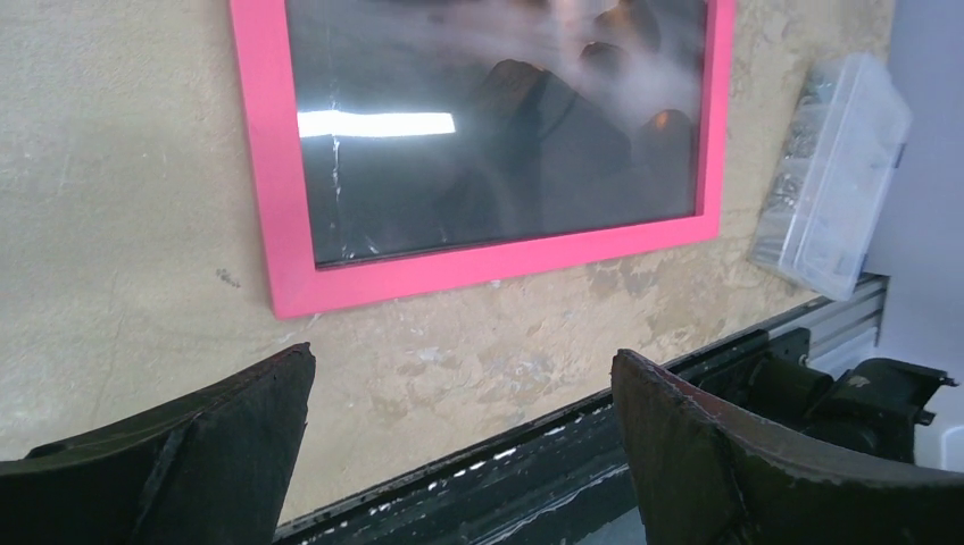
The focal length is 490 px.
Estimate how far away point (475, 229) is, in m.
0.29
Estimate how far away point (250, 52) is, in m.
0.20
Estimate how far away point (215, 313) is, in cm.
22.7
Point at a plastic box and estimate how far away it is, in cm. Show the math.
Location: (836, 170)
Edges: (796, 282), (874, 57)
Size in the image = √((874 - 796)² + (282 - 57)²) = 238 px
Physical size ≈ 20.8 cm
Depth = focal length · physical size / size in the image = 490 · 20.8 / 238 = 42.8 cm
